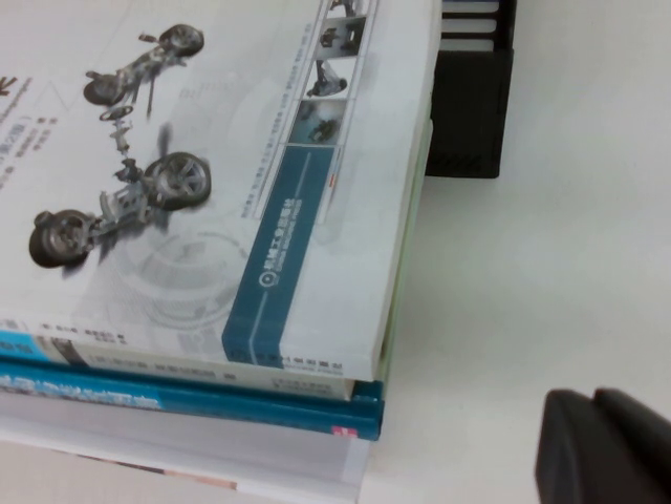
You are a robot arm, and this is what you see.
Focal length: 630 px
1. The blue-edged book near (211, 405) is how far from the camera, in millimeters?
250 mm
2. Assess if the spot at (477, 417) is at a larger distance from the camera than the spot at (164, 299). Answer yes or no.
yes
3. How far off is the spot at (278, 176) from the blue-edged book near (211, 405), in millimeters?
94 mm
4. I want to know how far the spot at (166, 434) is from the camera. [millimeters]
268 mm
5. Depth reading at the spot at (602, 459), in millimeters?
90 mm
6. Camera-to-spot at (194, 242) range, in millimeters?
242 mm
